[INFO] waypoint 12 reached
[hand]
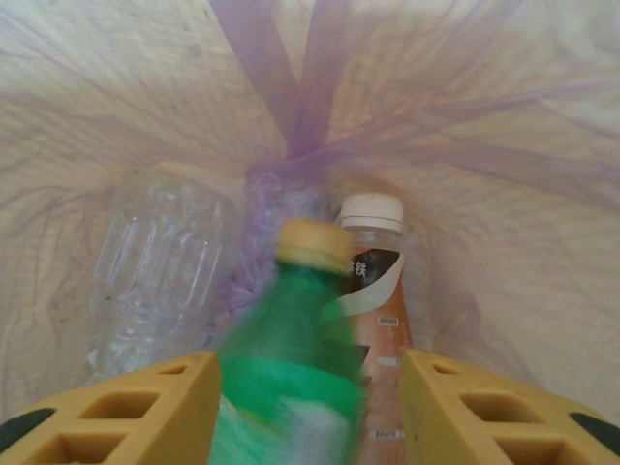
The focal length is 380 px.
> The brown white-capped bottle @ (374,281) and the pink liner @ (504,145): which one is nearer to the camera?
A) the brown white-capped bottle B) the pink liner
B
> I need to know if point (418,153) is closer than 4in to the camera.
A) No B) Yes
A
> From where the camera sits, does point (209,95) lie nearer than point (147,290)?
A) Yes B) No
A
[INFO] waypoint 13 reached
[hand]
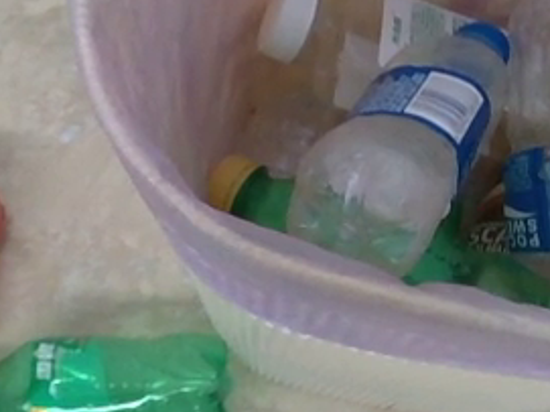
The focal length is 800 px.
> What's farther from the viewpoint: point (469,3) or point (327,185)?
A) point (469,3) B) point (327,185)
A
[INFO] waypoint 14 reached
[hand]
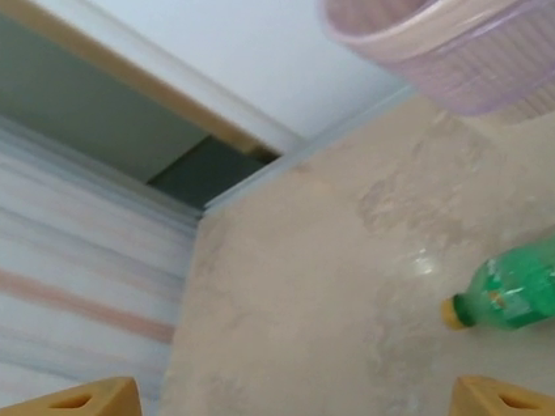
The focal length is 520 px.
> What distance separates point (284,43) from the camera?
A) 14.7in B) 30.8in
B
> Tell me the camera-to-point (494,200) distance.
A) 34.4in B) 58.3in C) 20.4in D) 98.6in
C
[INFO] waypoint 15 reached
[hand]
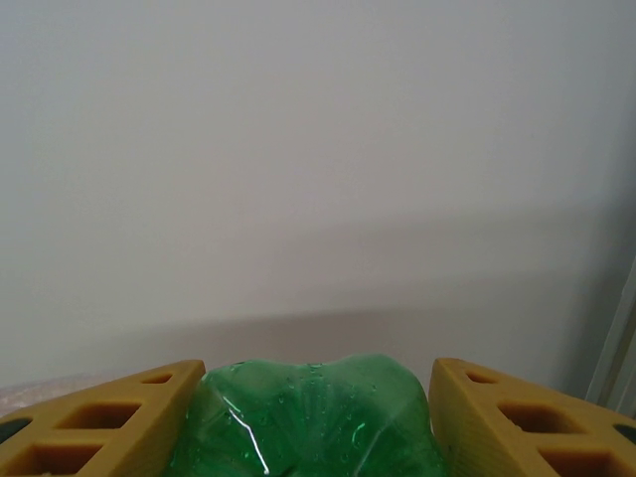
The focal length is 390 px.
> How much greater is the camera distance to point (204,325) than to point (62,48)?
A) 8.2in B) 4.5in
B
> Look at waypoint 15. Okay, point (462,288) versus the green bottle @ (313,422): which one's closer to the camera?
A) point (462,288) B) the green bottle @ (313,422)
B
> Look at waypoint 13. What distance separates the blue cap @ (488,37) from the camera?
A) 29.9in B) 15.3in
B
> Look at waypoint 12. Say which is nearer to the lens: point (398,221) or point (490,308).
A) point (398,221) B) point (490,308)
B
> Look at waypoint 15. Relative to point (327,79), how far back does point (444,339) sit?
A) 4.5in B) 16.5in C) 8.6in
A
